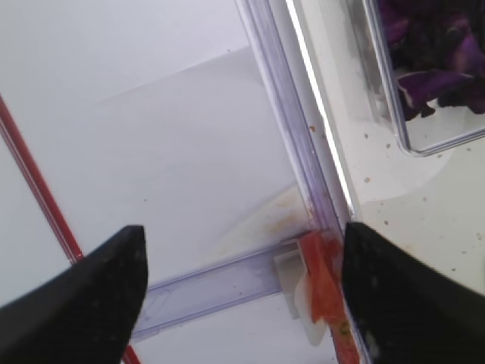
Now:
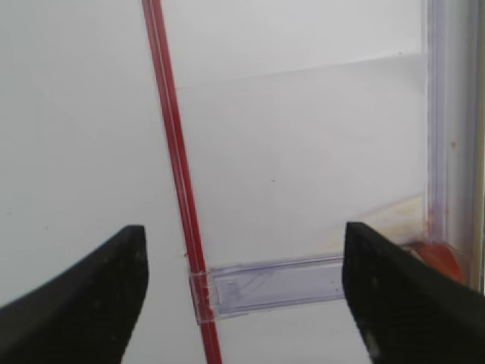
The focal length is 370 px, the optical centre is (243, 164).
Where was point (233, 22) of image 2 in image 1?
[55, 56]
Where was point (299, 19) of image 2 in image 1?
[119, 38]
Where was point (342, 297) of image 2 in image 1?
[247, 300]
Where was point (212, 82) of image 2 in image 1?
[54, 117]
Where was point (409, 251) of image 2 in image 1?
[295, 242]
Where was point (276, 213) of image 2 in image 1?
[158, 230]
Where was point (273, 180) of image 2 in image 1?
[145, 199]
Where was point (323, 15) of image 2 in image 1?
[141, 30]
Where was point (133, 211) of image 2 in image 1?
[20, 255]
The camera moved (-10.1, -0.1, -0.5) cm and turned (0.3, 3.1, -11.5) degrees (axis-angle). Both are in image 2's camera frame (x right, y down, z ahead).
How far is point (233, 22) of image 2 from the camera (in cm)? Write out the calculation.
Match in image 1: (55, 56)
Lens distortion: small
Without the rotation = (55, 56) rotated by (-0.3, -3.1, 11.5) degrees = (56, 17)
Disparity in x = 56 - 233 = -177 px
Pixels from centre = 56 - 243 = -187 px
Depth = (focal length · move right - pixels from centre · move ahead) / disparity = (370 · (-10.1) - (-187) · (-0.5)) / (-177) = (-3737 - 93.5) / (-177) = -3830.5 / (-177) = 21.6 cm
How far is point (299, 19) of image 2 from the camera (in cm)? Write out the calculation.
Match in image 1: (119, 38)
Lens distortion: small
Without the rotation = (119, 38) rotated by (-0.3, -3.1, 11.5) degrees = (125, 13)
Disparity in x = 125 - 299 = -174 px
Pixels from centre = 125 - 243 = -118 px
Depth = (focal length · move right - pixels from centre · move ahead) / disparity = (370 · (-10.1) - (-118) · (-0.5)) / (-174) = (-3737 - 59) / (-174) = -3796 / (-174) = 21.8 cm
